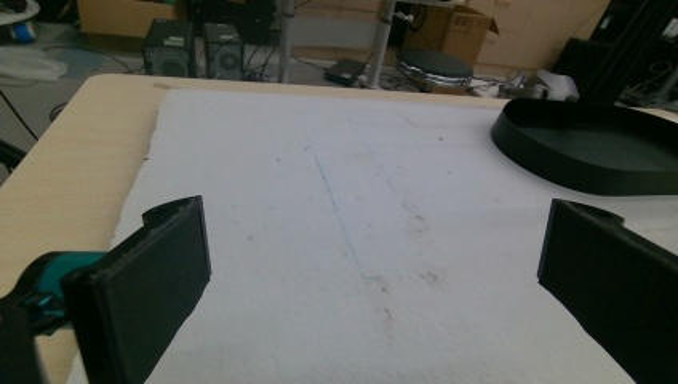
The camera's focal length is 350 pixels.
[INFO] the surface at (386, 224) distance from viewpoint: 24.9 cm
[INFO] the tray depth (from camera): 42.4 cm
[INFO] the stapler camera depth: no stapler visible
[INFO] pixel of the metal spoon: not found
